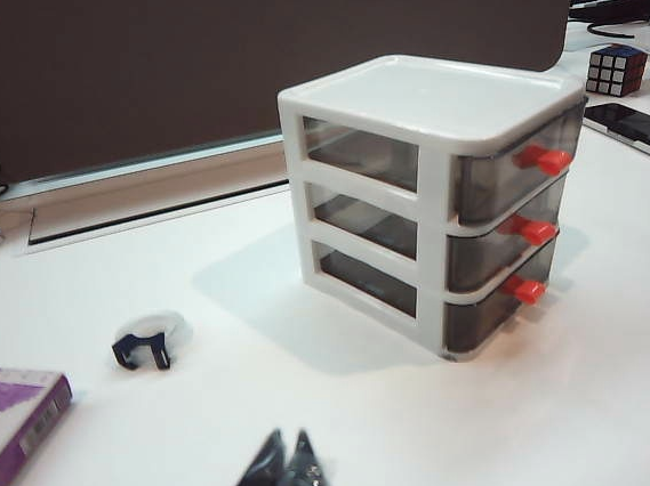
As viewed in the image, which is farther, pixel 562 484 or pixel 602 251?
pixel 602 251

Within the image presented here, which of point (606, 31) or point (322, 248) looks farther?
point (606, 31)

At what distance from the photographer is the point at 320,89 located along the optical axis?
35.4 centimetres

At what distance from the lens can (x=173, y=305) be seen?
0.423 m

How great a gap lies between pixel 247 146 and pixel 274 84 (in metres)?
0.090

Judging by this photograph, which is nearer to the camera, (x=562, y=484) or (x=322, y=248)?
(x=562, y=484)

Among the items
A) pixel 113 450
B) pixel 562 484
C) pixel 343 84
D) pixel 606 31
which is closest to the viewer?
pixel 562 484

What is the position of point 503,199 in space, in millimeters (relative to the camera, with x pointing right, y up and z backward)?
(101, 25, -292)

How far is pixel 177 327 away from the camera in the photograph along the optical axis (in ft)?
1.282

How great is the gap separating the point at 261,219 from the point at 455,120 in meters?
0.291

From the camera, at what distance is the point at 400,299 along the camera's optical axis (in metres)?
0.363

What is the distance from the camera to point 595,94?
2.557 feet

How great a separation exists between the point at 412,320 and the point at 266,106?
42.2cm

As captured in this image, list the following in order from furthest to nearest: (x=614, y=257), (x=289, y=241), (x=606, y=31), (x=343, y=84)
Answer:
(x=606, y=31) > (x=289, y=241) > (x=614, y=257) > (x=343, y=84)

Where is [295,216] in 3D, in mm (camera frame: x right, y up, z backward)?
(-23, 21, -399)

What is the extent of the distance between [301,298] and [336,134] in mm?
143

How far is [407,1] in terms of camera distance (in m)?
0.675

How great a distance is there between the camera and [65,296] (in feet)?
1.474

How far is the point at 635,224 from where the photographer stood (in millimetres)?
456

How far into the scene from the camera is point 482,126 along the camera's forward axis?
0.270 meters

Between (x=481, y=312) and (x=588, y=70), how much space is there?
62.4 centimetres

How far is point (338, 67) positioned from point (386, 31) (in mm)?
79

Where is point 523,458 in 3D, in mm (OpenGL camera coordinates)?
(106, -115, -274)
